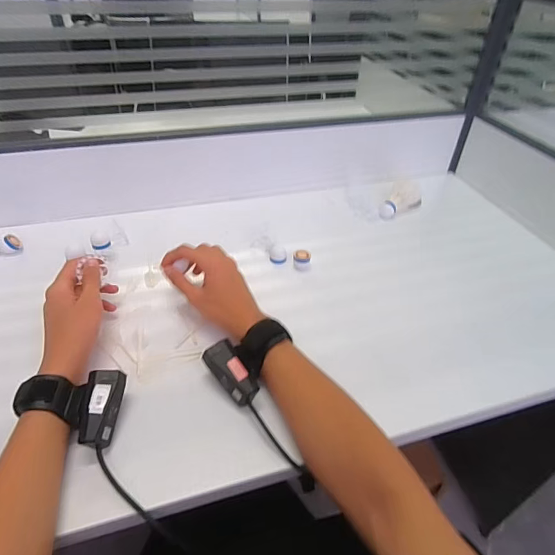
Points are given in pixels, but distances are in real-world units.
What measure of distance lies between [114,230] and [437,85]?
0.728 meters

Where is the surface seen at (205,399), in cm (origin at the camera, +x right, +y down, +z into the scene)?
(-8.1, 13.5, 44.9)

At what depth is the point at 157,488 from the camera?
37.7 cm

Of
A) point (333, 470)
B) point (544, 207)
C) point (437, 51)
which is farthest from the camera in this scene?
point (437, 51)

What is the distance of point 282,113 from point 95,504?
3.285 feet

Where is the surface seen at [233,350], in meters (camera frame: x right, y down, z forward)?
(-0.049, 0.080, 0.443)

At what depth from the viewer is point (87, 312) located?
448 mm

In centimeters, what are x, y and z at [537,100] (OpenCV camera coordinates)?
(49.7, -33.9, 73.3)

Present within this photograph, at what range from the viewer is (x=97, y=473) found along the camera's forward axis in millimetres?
384

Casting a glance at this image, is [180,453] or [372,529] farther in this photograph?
[180,453]

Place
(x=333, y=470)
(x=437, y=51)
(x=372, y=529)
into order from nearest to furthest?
(x=372, y=529) → (x=333, y=470) → (x=437, y=51)

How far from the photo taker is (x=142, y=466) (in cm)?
39.0

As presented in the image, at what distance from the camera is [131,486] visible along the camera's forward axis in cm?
37.5

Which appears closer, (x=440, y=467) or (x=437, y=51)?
(x=437, y=51)

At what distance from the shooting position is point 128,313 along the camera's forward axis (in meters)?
0.530

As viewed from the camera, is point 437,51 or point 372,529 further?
point 437,51

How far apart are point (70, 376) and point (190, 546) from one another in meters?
0.260

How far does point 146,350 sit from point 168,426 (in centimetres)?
10.4

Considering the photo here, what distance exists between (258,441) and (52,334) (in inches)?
9.96

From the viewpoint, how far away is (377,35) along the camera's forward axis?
0.861 meters

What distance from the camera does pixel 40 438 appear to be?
35.7 cm

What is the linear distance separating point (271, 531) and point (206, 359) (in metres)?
0.242

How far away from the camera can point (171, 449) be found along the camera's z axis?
40.9 cm
